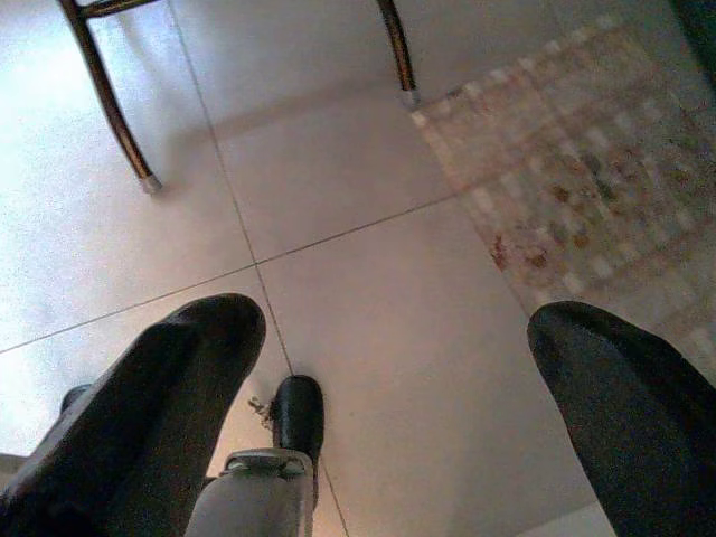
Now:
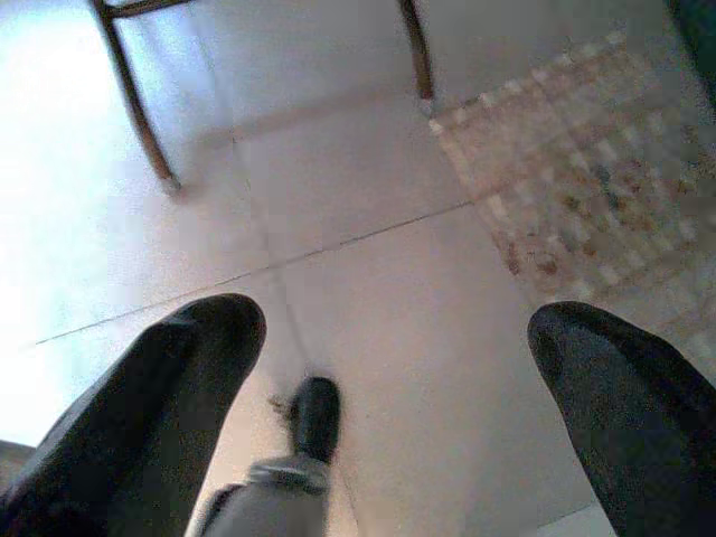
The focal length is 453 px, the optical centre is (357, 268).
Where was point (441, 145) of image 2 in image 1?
[424, 138]
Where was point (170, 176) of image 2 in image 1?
[150, 175]
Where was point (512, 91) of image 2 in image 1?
[498, 79]
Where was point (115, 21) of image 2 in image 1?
[89, 22]
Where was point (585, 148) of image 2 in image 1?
[575, 136]
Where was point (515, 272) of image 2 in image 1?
[502, 266]
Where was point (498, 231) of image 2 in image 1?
[484, 224]
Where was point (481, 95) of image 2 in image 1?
[465, 85]
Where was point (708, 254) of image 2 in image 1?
[708, 244]
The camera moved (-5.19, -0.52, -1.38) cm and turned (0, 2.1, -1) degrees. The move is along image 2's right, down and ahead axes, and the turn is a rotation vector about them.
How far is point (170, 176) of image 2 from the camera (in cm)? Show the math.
Match in image 1: (150, 175)
Lens distortion: small
Corrected for the turn = (150, 175) rotated by (0, -2.1, 1) degrees = (131, 170)
Shift in x = 131 − 170 = -39 px
Pixels from centre = 131 − 357 = -226 px
Depth = (focal length × move right − pixels from centre × move ahead) / shift = (453 × (-5.19) − (-226) × (-1.38)) / (-39) = (-2351.07 − 311.88) / (-39) = -2662.95 / (-39) = 68.3 cm
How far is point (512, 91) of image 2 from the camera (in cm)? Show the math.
Match in image 1: (498, 79)
Lens distortion: small
Corrected for the turn = (498, 79) rotated by (0, -2.1, 1) degrees = (483, 83)
Shift in x = 483 − 512 = -29 px
Pixels from centre = 483 − 357 = 126 px
Depth = (focal length × move right − pixels from centre × move ahead) / shift = (453 × (-5.19) − 126 × (-1.38)) / (-29) = (-2351.07 − (-173.88)) / (-29) = -2177.19 / (-29) = 75.1 cm
